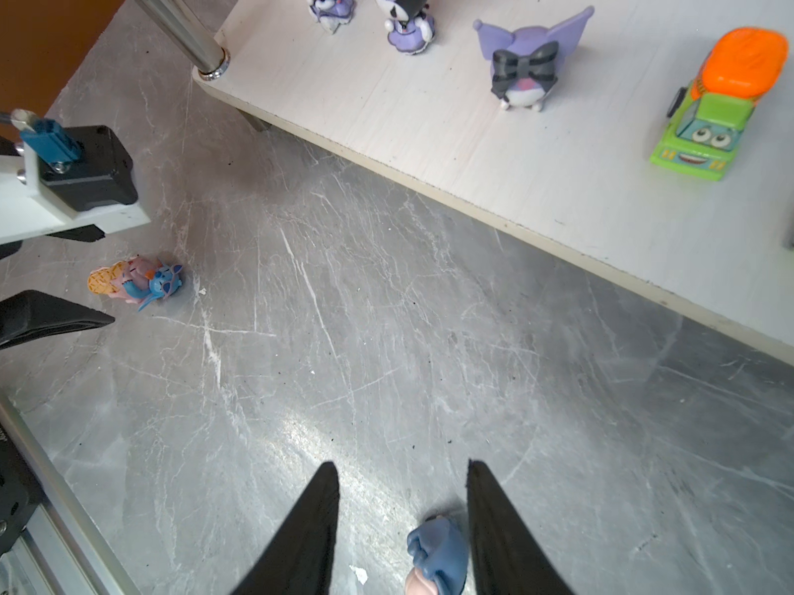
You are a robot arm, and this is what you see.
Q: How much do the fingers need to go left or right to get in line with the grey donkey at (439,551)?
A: right 2.0 centimeters
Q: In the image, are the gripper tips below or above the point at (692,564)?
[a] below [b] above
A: [b] above
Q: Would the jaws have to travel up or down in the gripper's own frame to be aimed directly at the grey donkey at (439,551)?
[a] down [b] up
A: [a] down
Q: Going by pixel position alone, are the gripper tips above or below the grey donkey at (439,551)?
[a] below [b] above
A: [b] above
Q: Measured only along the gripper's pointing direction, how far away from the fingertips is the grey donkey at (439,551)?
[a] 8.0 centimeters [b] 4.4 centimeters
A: [b] 4.4 centimeters
